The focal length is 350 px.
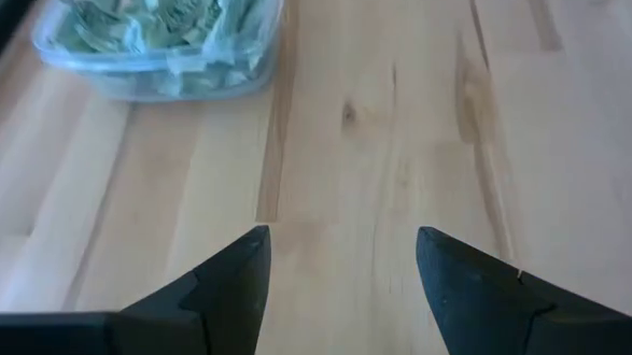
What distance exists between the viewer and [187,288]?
0.065m

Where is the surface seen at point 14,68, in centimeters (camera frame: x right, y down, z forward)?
(-23.1, -8.4, 26.3)

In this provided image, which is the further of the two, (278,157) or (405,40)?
(405,40)

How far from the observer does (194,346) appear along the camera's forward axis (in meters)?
0.053

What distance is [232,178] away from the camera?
196 millimetres

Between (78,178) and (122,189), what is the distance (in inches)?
1.31

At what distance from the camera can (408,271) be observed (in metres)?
0.162

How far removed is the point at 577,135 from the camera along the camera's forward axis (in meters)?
0.183

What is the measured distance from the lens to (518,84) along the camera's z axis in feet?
0.661

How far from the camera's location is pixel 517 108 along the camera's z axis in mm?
195

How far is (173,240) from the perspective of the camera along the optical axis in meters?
0.183

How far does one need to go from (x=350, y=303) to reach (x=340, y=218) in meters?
0.041

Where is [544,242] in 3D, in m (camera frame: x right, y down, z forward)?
(0.106, 0.030, 0.161)

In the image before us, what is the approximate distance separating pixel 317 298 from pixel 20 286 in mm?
158

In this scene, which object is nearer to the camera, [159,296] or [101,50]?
[159,296]

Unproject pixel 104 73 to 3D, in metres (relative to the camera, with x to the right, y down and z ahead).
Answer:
(-0.120, -0.059, 0.195)

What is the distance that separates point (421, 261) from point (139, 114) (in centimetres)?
20.3

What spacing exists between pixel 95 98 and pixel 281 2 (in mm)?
144

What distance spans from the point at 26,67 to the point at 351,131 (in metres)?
0.256

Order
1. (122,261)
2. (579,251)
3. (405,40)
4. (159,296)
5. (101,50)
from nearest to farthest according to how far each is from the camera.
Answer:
1. (159,296)
2. (579,251)
3. (122,261)
4. (101,50)
5. (405,40)

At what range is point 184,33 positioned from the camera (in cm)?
20.3

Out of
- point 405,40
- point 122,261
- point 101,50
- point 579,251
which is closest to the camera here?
point 579,251
